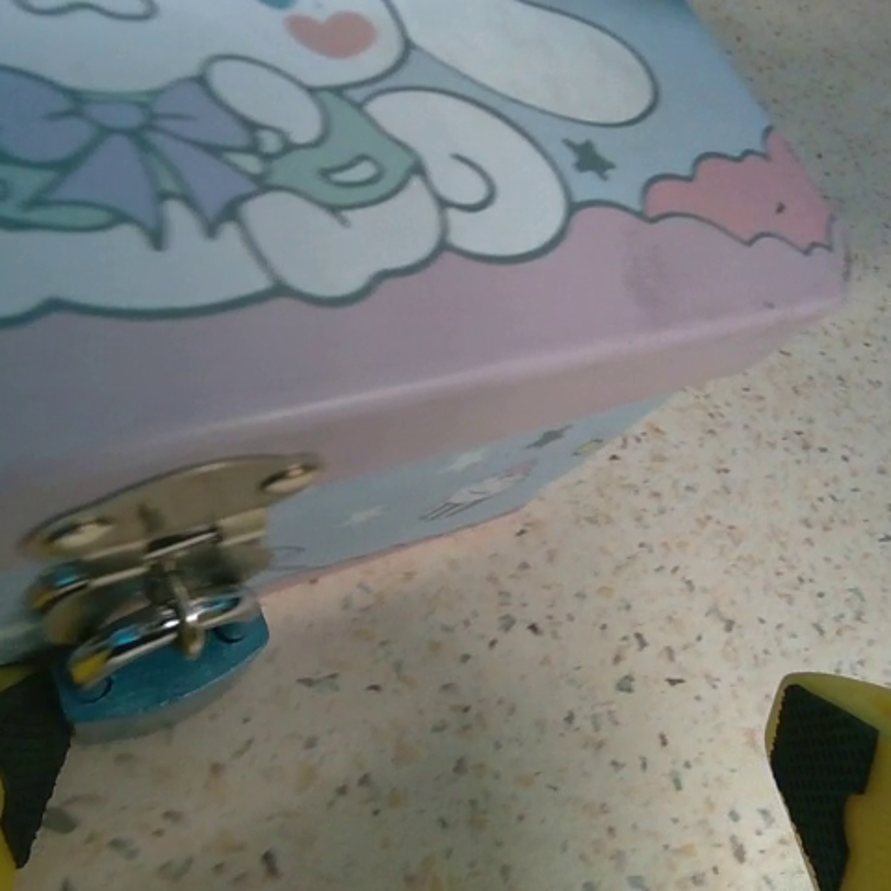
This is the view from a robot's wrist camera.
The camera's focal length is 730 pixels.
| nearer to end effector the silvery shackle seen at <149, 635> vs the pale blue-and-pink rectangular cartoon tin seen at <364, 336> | the silvery shackle |
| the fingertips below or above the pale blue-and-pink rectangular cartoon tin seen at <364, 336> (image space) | below |
